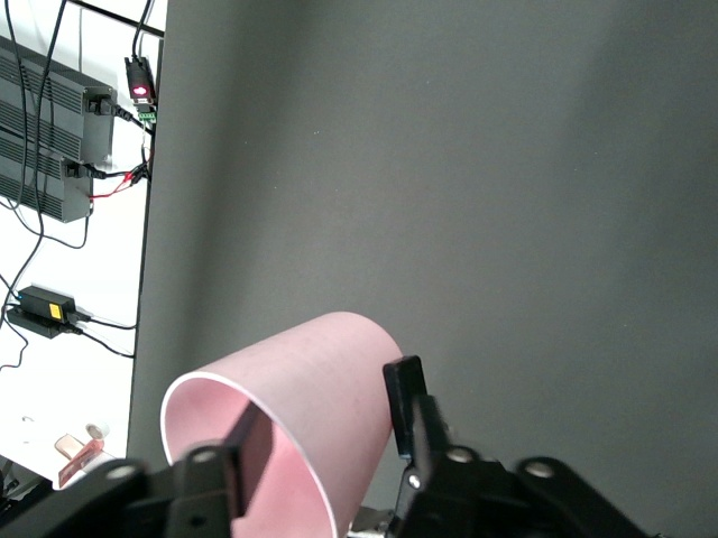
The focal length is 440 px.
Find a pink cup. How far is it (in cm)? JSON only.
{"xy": [312, 376], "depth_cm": 14.6}
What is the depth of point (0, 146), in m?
0.666
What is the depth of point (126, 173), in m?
0.690
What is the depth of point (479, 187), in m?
0.560
